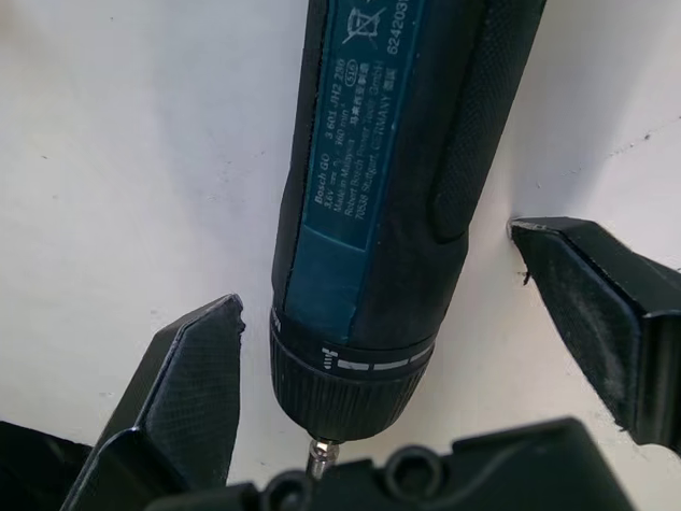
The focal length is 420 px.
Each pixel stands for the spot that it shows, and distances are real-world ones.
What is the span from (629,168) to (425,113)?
5.8cm

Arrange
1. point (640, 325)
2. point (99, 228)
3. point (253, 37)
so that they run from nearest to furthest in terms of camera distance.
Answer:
point (640, 325), point (253, 37), point (99, 228)

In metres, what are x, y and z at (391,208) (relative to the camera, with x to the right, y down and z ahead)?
(0.009, -0.008, 0.074)

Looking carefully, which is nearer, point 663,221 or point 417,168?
point 417,168

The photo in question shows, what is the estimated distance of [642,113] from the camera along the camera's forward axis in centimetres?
8.8

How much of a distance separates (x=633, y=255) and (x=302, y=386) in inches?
2.79

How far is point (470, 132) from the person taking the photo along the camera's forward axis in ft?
0.24

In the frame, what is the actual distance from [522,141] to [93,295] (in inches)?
5.26

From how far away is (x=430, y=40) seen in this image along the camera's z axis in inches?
2.50

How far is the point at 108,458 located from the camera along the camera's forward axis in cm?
6.0

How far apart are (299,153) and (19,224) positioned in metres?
0.10

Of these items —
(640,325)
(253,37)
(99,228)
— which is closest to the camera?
(640,325)

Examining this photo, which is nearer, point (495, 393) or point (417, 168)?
point (417, 168)

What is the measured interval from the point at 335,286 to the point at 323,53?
42 mm

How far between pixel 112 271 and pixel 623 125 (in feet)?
0.46

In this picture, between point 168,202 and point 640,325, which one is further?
point 168,202

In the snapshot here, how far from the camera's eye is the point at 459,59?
0.07 m

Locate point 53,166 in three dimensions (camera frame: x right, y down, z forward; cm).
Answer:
(-8.0, -2.5, 11.6)

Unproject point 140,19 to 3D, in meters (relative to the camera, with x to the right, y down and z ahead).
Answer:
(-0.044, -0.052, 0.091)

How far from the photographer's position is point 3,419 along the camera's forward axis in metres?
0.18

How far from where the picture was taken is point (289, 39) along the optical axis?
8.6cm

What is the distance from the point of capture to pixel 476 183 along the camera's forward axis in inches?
3.07

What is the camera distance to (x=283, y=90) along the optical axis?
3.59 inches
